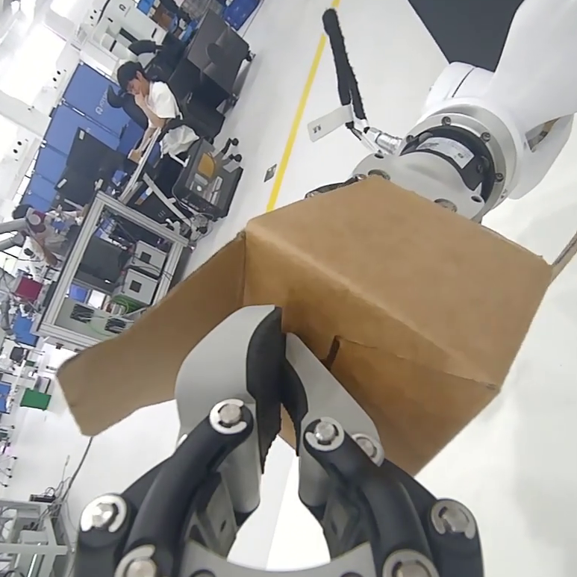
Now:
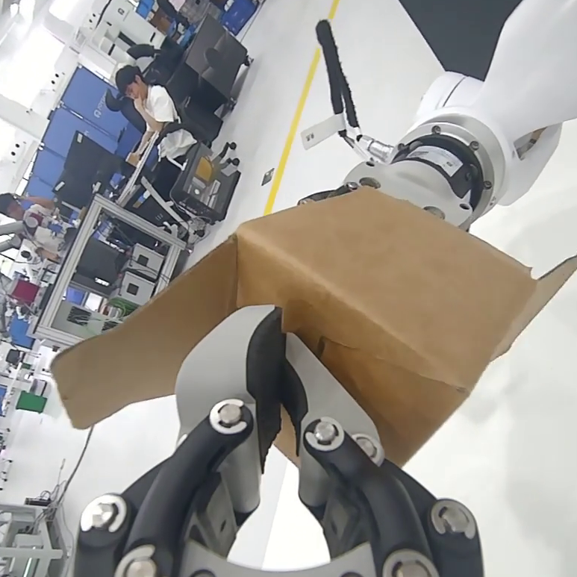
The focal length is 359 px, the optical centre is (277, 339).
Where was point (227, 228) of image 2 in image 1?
[230, 224]
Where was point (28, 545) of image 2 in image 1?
[33, 541]
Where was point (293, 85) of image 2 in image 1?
[296, 80]
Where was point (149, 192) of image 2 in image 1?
[151, 188]
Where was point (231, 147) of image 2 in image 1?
[233, 143]
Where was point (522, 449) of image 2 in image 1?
[529, 447]
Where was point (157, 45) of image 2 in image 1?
[158, 41]
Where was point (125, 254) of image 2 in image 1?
[128, 251]
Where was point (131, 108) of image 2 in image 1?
[132, 105]
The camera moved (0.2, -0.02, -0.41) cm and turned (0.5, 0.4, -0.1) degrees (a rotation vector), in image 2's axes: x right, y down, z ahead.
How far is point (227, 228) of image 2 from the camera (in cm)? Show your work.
In image 1: (230, 224)
Lens distortion: small
With the camera's turn undone = (230, 224) rotated by (-0.5, -0.4, 0.1) degrees = (228, 227)
Parallax in x = 228 − 227 = 1 px, too small to triangulate
Estimated depth ≈ 286.6 cm
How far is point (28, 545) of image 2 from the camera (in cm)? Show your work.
In image 1: (33, 541)
Lens distortion: too large to triangulate
Estimated depth ≈ 305.4 cm
